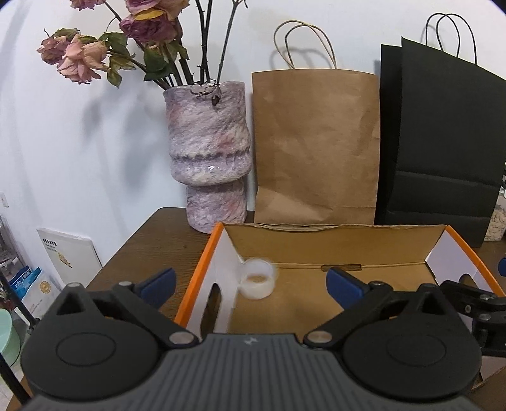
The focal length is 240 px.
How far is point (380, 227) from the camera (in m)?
0.270
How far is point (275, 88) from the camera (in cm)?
33.3
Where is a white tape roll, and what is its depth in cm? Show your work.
Position in the image: (255, 267)
Edges: (239, 278), (275, 279)
Apparent size = sqrt((275 - 239)^2 + (279 - 278)^2) = 36 px
Physical size ≈ 4.3 cm
Distance = focal length * physical size / apparent size = 240 * 4.3 / 36 = 28.7 cm
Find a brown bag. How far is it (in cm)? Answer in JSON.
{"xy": [317, 119], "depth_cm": 32.7}
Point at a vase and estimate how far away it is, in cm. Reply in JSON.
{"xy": [209, 140], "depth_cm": 30.6}
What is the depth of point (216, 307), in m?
0.215
